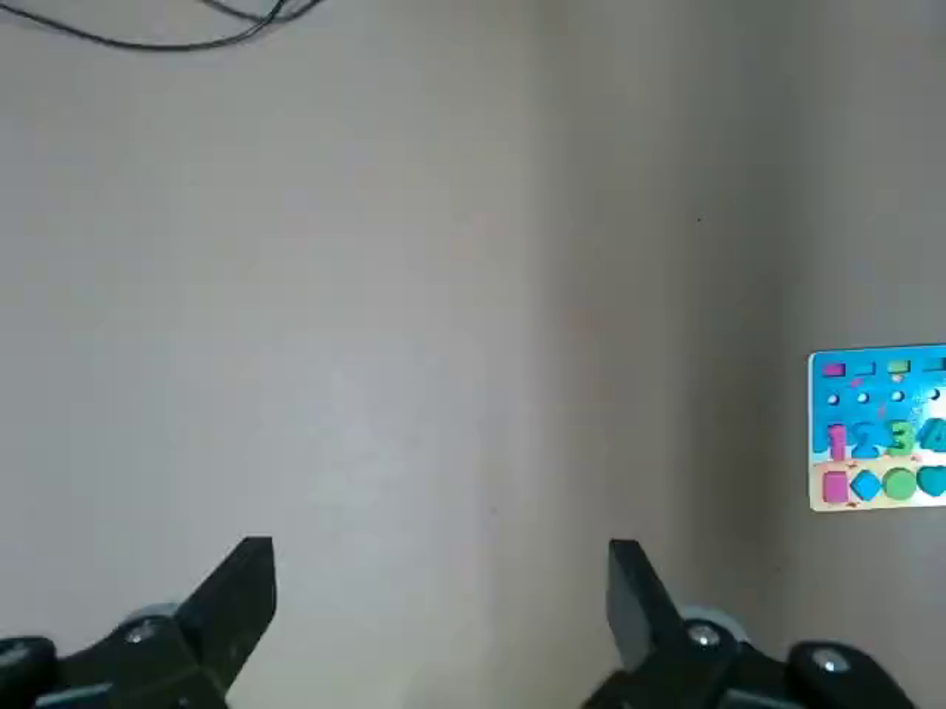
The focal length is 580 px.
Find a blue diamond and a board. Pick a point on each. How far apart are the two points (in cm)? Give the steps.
Blue diamond: at (865, 486), depth ~ 62.4 cm
Board: at (875, 398), depth ~ 61.5 cm
Gap across the image ~ 9.8 cm
Depth gap = 62.4 - 61.5 = 0.9 cm
Total distance = sqrt(gap across the image**2 + depth gap**2) = sqrt(9.8**2 + 0.9**2) = 9.8 cm
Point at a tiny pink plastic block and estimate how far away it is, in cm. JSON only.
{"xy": [835, 479], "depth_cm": 62.4}
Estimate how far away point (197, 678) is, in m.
0.08
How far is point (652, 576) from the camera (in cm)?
11.7
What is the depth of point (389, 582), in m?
0.65
